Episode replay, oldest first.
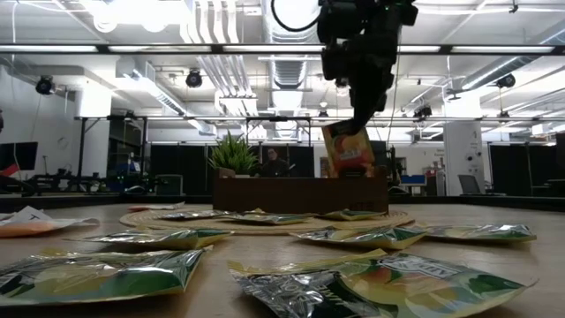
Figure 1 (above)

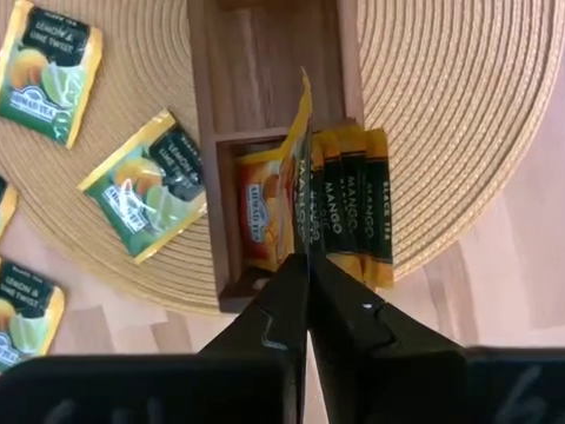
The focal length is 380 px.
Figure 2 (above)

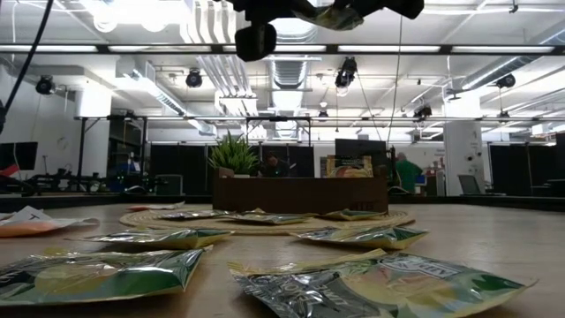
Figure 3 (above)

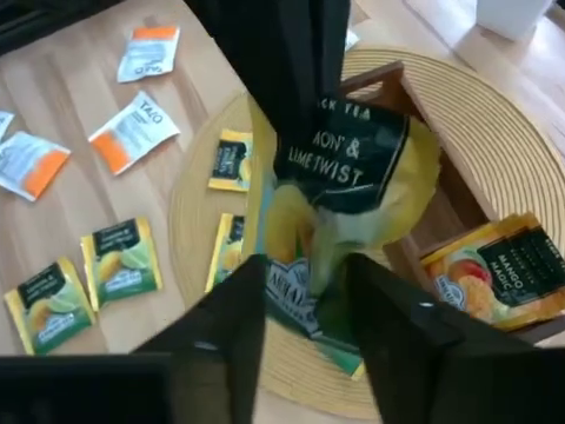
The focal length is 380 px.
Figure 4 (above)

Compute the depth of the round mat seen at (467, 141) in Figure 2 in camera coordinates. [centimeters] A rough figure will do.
22 cm
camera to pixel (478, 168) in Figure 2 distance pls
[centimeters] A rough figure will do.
22 cm
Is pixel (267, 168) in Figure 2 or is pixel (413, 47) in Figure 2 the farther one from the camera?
pixel (413, 47) in Figure 2
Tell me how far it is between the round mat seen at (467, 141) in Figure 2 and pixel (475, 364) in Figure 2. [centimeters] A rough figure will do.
21 cm
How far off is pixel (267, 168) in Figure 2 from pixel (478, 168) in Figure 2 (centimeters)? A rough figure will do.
12 cm
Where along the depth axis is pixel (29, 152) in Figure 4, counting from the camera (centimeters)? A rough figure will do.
40 cm
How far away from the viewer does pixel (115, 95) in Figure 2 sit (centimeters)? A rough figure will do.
24 cm
